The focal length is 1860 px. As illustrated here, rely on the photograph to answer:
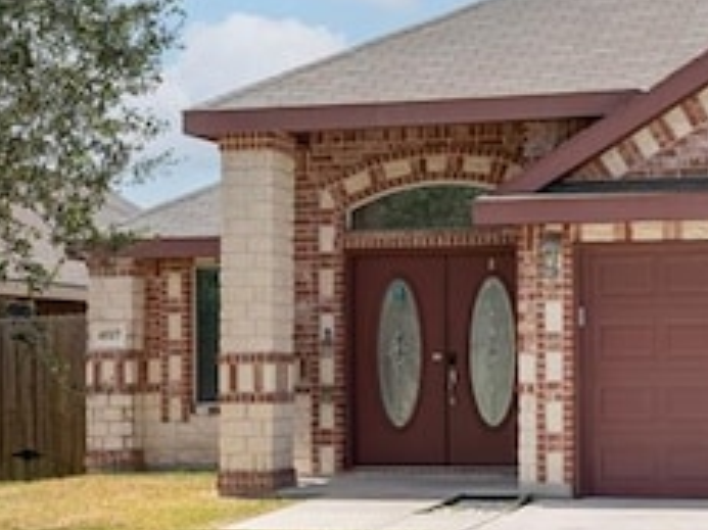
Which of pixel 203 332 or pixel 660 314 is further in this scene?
pixel 203 332

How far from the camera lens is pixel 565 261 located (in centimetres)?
1700

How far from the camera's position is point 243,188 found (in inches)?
750

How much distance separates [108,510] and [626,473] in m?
4.99

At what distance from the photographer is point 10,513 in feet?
60.8

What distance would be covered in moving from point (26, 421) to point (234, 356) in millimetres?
5553

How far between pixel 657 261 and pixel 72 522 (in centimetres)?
586

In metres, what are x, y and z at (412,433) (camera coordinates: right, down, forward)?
(0.62, 1.79, 19.70)

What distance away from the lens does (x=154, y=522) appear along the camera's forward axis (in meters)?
16.7

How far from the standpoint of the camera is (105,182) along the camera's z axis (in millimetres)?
13791

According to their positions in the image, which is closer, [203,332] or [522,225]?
[522,225]

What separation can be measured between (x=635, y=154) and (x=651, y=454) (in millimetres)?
2769

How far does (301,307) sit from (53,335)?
514cm

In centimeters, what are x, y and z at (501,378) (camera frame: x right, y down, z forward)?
(153, 118, 1931)

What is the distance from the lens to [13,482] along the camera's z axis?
2285 cm

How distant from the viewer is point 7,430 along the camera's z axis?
77.2 feet

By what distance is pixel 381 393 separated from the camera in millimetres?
19780

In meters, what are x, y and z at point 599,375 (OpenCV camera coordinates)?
(2.26, 1.02, 17.03)

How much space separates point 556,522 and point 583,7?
695 centimetres

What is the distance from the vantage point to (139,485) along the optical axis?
2063cm
